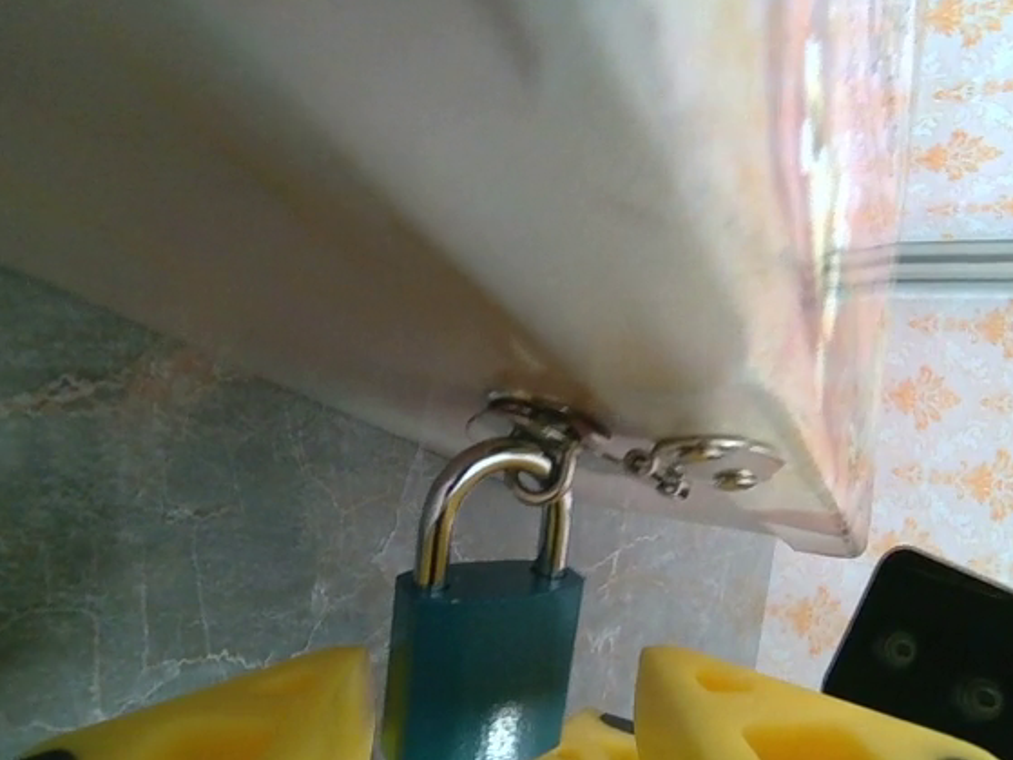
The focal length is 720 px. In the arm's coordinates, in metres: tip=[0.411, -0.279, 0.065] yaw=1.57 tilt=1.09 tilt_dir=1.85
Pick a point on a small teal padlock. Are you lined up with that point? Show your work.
Small teal padlock: at (479, 672)
Spot straight below the gripper: (503, 681)
Gap right in the image ≈ -0.007 m
Gap up in the image ≈ 0.006 m
Image right, in the arm's axes = (cos(yaw), sin(yaw)) = (cos(1.57), sin(1.57)) = (0.001, 1.000)
Image up, in the arm's axes = (-sin(yaw), cos(yaw)) = (-1.000, 0.001)
Move = gap right · image right + gap up · image up = -0.007 · (0.001, 1.000) + 0.006 · (-1.000, 0.001) = (-0.006, -0.007) m
Target = tip + move = (0.411, -0.279) + (-0.006, -0.007) = (0.405, -0.286) m
Distance to move = √((-0.006)² + (-0.007)²) = 0.009 m
Lined up (within 0.02 m)? 0.009 < 0.02, so yes
